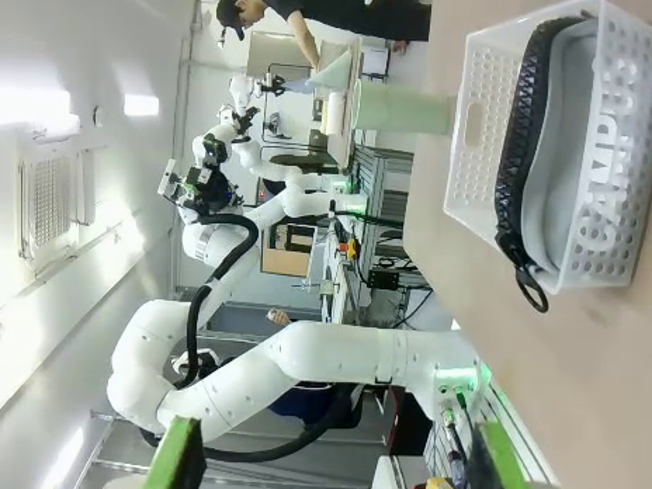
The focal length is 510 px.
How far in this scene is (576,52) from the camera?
33.8cm

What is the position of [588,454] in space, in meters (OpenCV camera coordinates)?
(0.263, 0.202, 0.433)

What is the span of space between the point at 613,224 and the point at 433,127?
0.54 m

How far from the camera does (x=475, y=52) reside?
599mm

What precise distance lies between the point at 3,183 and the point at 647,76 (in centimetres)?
385.8

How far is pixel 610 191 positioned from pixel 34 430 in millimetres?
4577

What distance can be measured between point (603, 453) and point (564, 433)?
94 millimetres

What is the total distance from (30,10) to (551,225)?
13.442 feet

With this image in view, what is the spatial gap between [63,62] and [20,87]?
64.1 centimetres

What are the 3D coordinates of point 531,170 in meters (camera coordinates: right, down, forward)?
(0.150, -0.055, 0.352)

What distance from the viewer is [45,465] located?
3768 millimetres

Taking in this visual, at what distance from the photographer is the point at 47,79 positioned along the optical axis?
3.56m

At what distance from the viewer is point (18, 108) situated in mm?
3244

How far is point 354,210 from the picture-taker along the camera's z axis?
2.13m

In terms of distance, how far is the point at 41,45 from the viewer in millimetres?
3398

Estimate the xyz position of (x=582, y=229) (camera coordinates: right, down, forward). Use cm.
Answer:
(18.5, -1.3, 33.8)

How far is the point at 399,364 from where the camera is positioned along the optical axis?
35.08 inches

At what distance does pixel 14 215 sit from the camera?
3.34 meters
